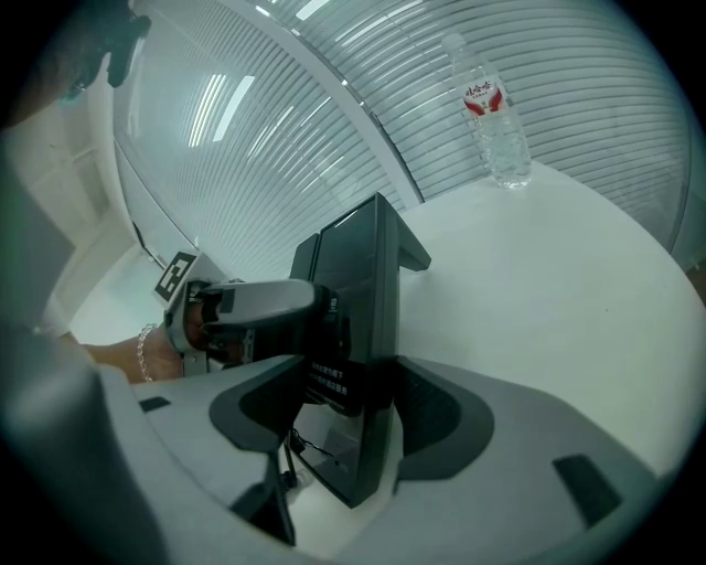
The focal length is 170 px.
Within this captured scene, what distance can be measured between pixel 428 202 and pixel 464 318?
0.881ft

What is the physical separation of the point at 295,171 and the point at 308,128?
0.380 ft

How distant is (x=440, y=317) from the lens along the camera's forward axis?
149 mm

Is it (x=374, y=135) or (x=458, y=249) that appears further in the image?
(x=374, y=135)

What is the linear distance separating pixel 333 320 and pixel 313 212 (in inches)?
16.63

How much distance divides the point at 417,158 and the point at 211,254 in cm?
109.2

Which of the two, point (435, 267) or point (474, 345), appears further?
point (435, 267)

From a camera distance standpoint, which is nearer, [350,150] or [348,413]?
[348,413]

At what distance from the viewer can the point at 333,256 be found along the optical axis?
4.91 inches

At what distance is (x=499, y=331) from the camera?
10.4 centimetres

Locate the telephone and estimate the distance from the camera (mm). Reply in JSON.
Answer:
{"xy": [359, 288], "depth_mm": 106}

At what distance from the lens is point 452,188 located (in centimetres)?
30.7

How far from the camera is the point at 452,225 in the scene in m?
0.223

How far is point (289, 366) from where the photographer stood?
0.092m

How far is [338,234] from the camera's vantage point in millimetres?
127

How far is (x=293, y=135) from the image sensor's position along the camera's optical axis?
0.312m

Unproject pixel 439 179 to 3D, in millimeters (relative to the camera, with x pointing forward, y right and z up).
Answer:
(302, 184, 211)

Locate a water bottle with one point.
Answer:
[491, 110]

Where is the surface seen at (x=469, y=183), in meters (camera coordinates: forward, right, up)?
(0.284, 0.246, 0.201)
